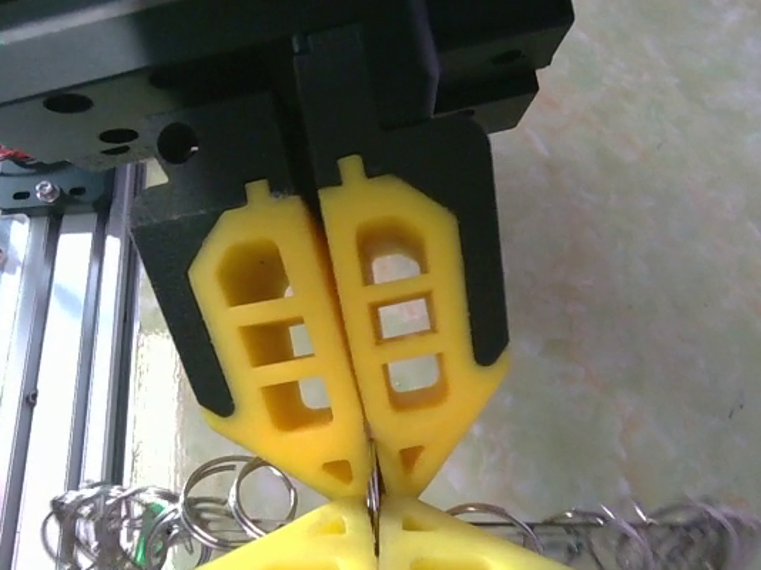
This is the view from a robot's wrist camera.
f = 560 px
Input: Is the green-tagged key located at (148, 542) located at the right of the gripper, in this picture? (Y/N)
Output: N.
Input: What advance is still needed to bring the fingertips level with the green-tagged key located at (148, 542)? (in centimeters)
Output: Approx. 12cm.
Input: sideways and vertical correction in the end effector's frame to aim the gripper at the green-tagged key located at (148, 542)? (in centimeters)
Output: 11cm left; 14cm down.
